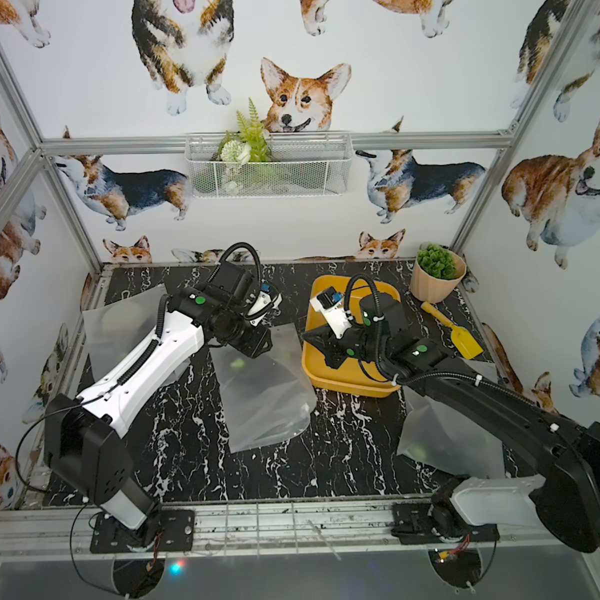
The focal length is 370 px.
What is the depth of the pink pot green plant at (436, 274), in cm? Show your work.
Opposite edges: (413, 267), (460, 281)
Actual span: about 13.1 cm
Apparent span = sqrt((460 - 413)^2 + (281 - 267)^2) = 49 px
Depth = focal length * actual span / apparent span = 370 * 13.1 / 49 = 98.9 cm
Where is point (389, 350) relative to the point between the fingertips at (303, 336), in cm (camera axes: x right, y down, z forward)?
12.1, 0.4, -18.3
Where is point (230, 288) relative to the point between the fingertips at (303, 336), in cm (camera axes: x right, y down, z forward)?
-14.1, -9.8, -17.4
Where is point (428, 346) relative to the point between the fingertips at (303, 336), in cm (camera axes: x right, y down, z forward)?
18.0, -0.4, -19.6
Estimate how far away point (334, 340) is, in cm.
70.3
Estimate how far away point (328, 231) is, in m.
1.203
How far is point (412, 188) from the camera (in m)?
1.087
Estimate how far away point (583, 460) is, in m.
0.414
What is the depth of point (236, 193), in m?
0.926
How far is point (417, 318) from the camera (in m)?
1.097
